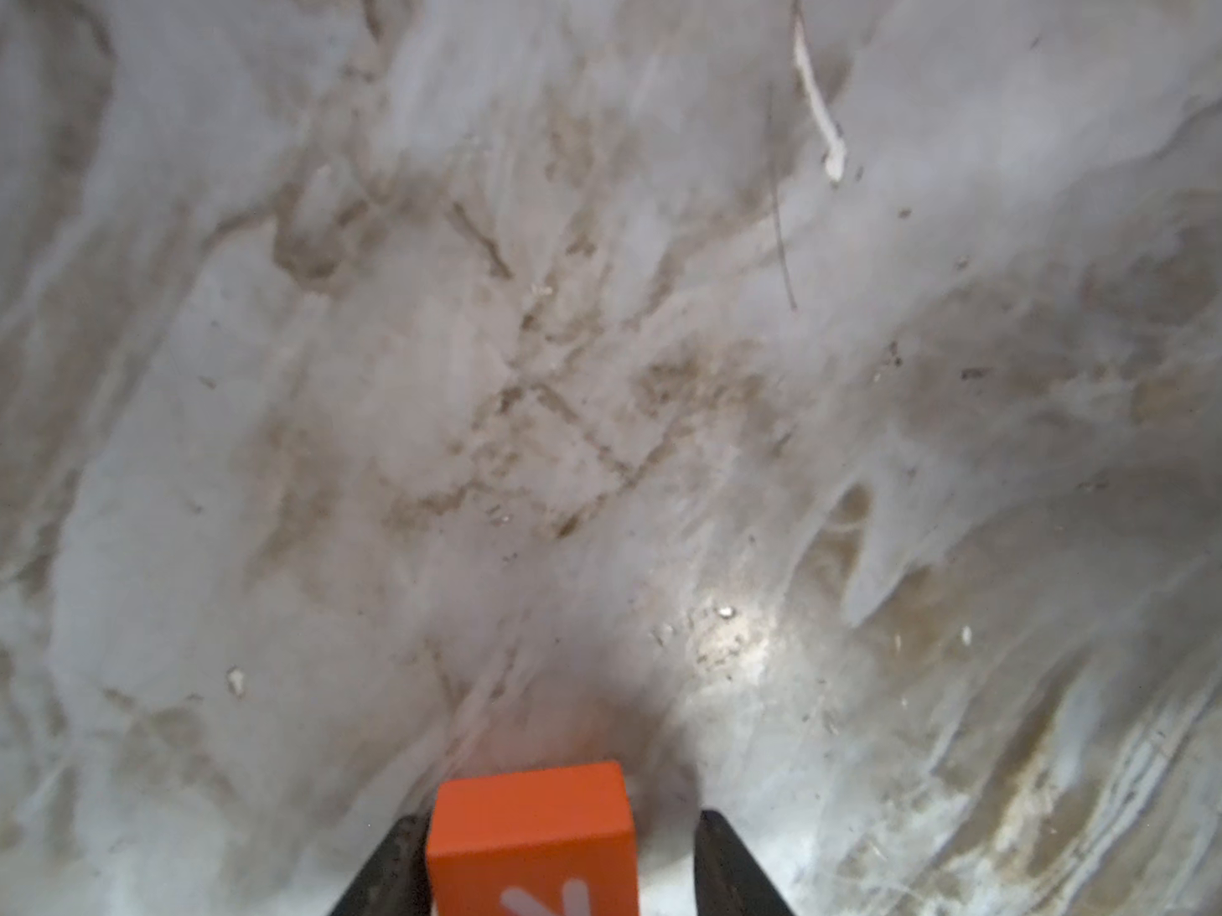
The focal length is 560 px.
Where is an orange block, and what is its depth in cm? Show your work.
Pixel: (530, 835)
Opposite edges: (434, 897), (636, 872)
Span in the image = sqrt((636 - 434)**2 + (897 - 872)**2) = 204 px
Actual span ~ 2.9 cm
Distance from the camera = focal length * actual span / span in the image = 560 * 2.9 / 204 = 8.0 cm
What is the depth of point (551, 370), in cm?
7.8
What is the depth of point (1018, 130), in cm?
7.4
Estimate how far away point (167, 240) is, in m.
0.072
